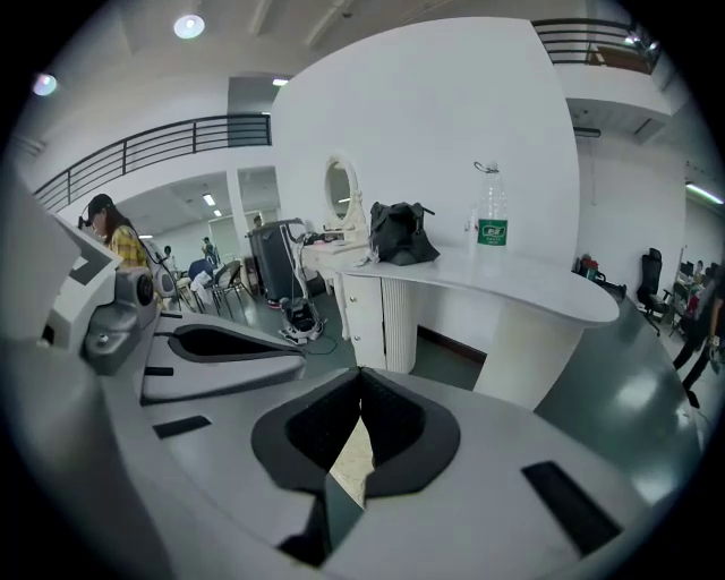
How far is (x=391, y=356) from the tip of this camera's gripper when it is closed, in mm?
867

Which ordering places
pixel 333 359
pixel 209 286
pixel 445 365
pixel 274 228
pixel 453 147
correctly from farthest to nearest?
pixel 209 286
pixel 274 228
pixel 333 359
pixel 445 365
pixel 453 147

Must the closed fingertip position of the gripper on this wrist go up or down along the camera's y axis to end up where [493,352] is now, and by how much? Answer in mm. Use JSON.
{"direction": "down", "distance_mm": 194}

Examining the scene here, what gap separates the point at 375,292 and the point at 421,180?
78.1 centimetres

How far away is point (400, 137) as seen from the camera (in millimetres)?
921

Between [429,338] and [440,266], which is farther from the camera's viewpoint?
[429,338]

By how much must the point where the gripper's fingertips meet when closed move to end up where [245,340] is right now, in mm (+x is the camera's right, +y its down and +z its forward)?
(-85, -12, 10)

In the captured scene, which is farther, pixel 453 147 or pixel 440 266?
pixel 453 147

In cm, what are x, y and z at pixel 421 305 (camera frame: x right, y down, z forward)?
(45.1, 13.6, 126.2)

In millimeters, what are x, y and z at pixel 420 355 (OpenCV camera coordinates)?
(422, 492, 1164)

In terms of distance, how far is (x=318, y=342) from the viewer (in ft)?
4.818

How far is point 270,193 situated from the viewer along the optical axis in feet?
11.185

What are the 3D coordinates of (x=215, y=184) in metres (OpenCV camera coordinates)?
(-3.254, -2.295, 2.762)

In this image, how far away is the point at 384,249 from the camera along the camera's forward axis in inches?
25.12

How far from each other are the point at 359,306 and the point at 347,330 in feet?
2.240

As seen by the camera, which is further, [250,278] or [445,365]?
[250,278]

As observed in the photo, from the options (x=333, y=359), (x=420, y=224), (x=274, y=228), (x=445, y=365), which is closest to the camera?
(x=420, y=224)

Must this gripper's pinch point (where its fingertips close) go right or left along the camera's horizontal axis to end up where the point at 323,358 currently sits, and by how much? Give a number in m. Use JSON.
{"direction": "left", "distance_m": 0.302}

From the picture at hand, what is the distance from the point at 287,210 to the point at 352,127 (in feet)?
7.021

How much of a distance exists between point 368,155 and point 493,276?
1307 millimetres

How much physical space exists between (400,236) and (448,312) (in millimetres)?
762

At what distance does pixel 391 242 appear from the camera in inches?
23.90

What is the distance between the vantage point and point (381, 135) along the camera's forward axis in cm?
101.6

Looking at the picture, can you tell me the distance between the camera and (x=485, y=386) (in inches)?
21.71

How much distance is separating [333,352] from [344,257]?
767mm

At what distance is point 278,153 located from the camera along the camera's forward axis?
8.451 feet

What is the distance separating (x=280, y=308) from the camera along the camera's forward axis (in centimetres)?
210.0
